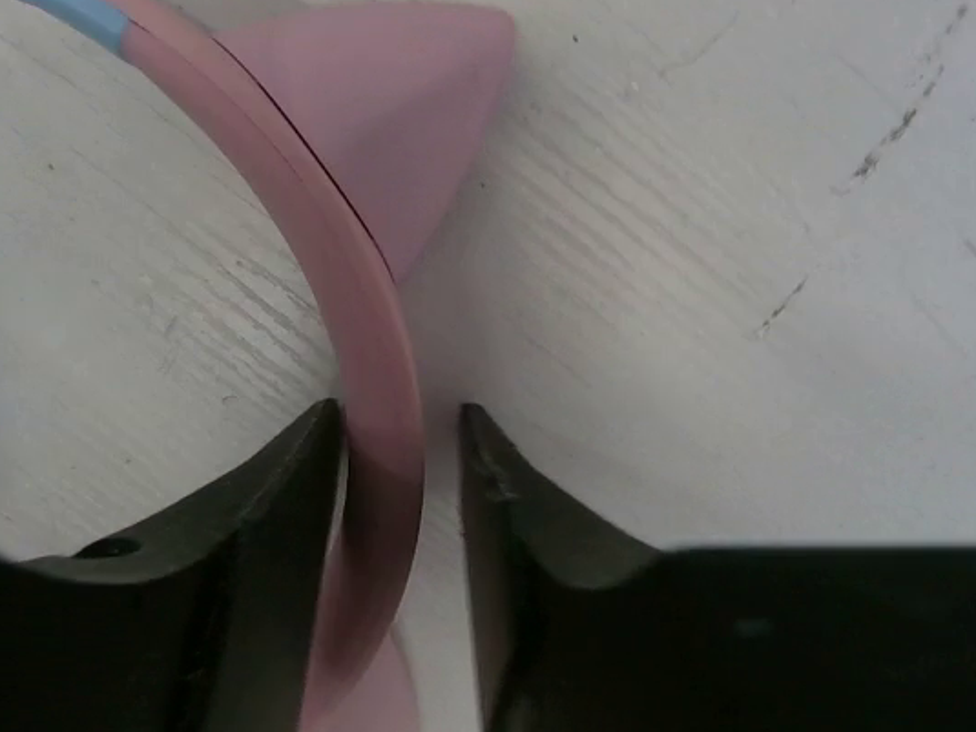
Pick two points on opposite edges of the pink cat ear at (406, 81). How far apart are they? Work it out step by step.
Real size ≈ 3.9 cm
Endpoints: (314, 151), (500, 12)
Apparent size = √((500 - 314)² + (151 - 12)²) = 232 px
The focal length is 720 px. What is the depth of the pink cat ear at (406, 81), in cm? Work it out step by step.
Distance = focal length × real size / apparent size = 720 × 3.9 / 232 = 12.1 cm
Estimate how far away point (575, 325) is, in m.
0.14
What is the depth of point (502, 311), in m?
0.14
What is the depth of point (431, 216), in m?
0.12
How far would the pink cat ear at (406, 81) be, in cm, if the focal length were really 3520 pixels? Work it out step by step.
Distance = focal length × real size / apparent size = 3520 × 3.9 / 232 = 59.2 cm
